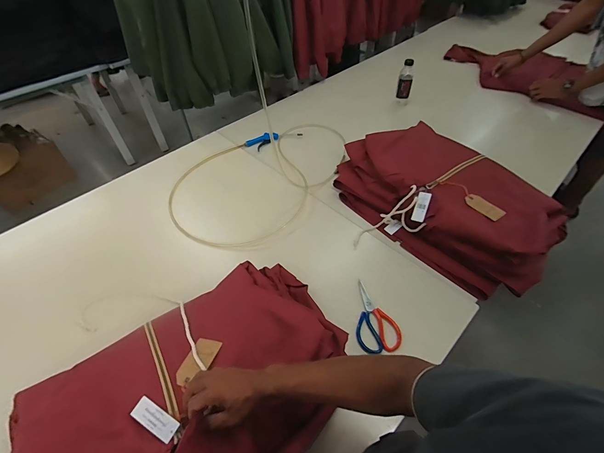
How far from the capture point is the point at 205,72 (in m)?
1.259

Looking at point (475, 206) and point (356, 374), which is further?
point (475, 206)

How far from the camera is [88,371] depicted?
0.617m

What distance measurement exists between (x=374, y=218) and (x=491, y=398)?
740mm

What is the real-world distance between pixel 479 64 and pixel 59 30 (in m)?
2.358

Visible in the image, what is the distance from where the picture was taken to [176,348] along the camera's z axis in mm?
642

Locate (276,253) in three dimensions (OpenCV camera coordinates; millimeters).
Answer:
(-77, 80, 904)

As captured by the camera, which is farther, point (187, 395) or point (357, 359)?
point (187, 395)

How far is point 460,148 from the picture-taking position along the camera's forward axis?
1.036 meters

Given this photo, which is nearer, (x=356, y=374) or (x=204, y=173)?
(x=356, y=374)

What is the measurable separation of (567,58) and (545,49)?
155 mm

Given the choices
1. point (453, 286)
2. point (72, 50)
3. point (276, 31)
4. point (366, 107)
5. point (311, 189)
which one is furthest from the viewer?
point (72, 50)

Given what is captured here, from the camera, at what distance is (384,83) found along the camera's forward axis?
1483 mm

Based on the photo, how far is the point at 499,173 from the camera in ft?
3.175

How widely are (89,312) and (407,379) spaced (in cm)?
79.8

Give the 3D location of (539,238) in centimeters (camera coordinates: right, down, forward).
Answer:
(58.5, 2.9, 75.1)

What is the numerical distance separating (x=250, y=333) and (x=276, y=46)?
1.304m

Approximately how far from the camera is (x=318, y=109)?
167.9cm

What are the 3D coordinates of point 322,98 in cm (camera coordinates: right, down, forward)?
(11.1, -69.7, 165.6)

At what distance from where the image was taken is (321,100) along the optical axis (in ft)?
5.448

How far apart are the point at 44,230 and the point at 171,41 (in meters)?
0.822

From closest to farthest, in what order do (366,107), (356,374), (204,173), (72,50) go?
(356,374) → (204,173) → (366,107) → (72,50)

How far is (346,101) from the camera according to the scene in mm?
1618
